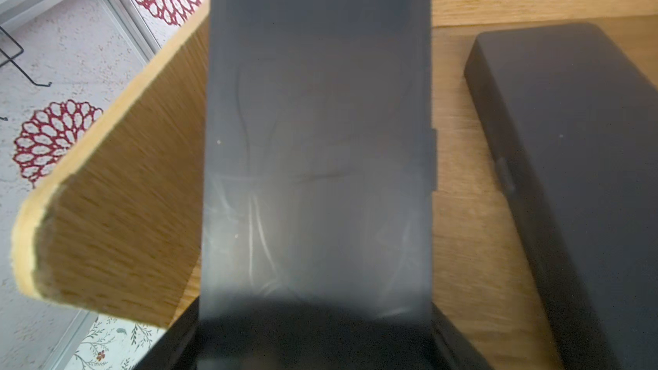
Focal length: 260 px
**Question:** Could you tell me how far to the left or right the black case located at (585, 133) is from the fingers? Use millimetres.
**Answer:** right 123

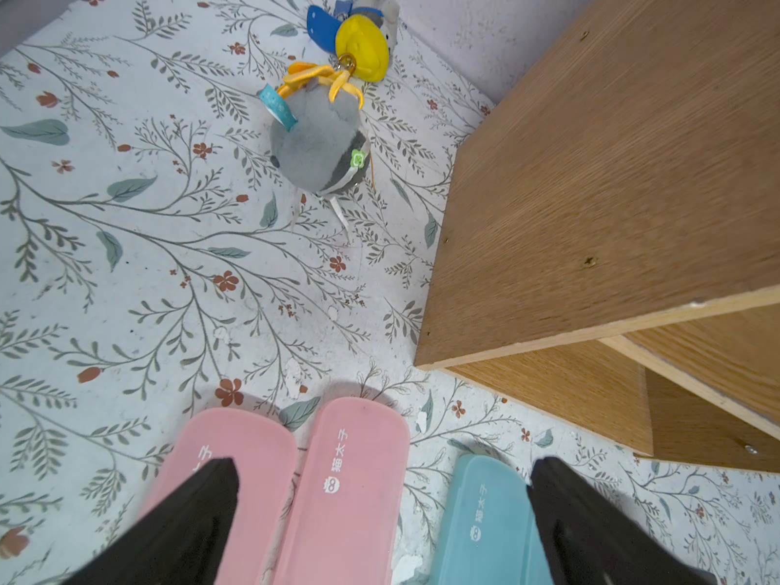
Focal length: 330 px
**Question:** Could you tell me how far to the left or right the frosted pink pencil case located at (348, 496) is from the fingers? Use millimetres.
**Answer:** left 30

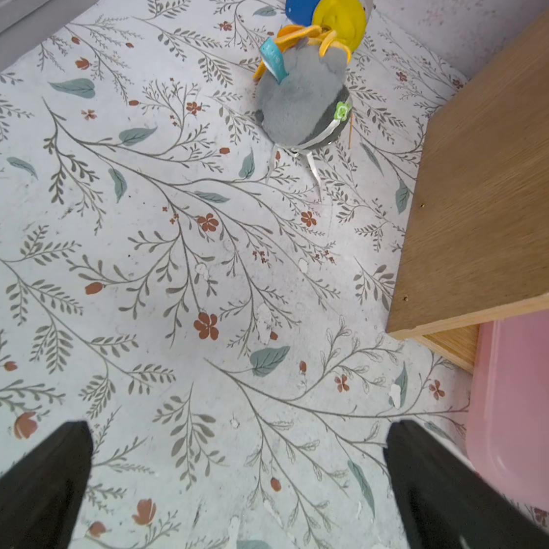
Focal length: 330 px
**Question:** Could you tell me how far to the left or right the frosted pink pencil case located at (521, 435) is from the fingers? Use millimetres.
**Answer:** right 201

